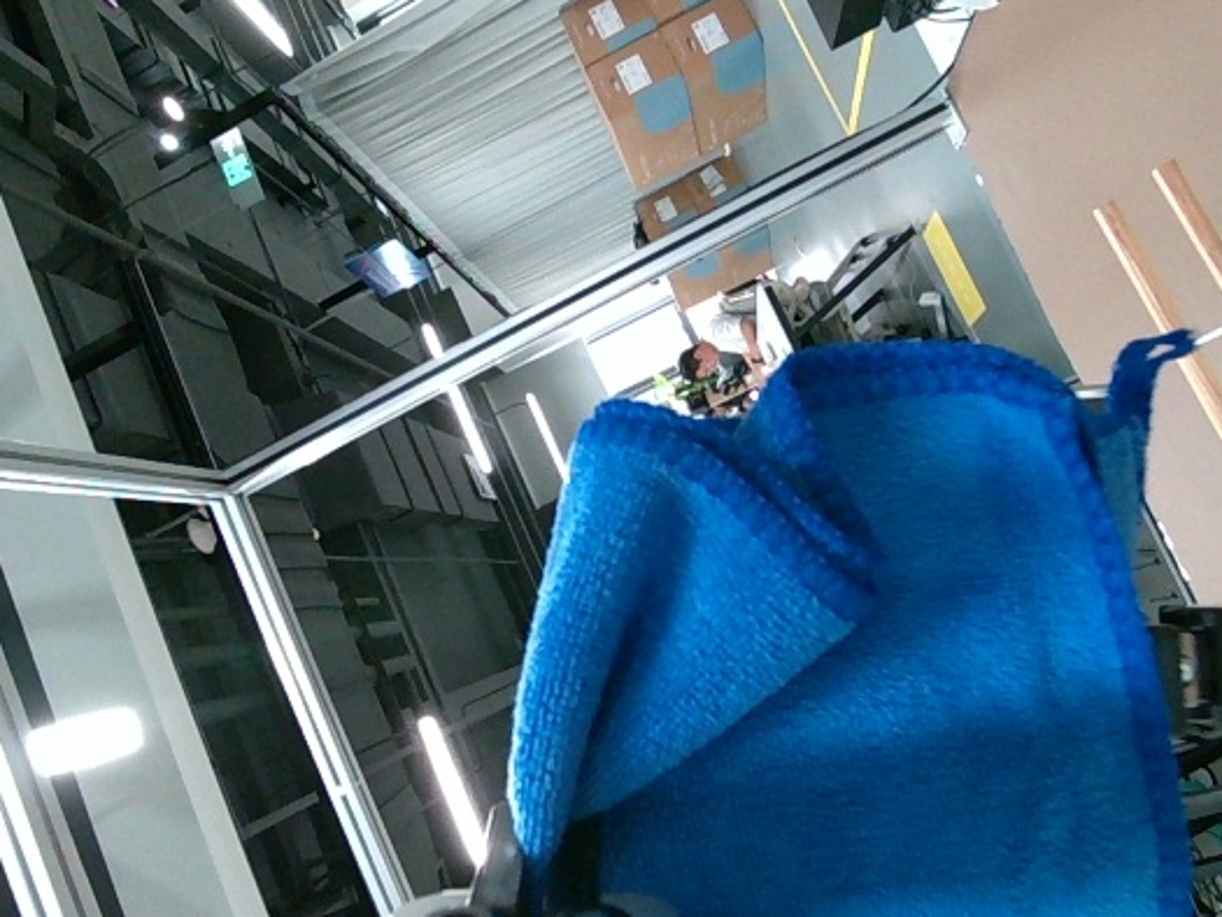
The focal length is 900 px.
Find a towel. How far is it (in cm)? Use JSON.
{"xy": [841, 678], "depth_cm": 15.3}
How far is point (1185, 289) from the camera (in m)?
0.840
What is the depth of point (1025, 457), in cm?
15.2
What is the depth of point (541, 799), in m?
0.140
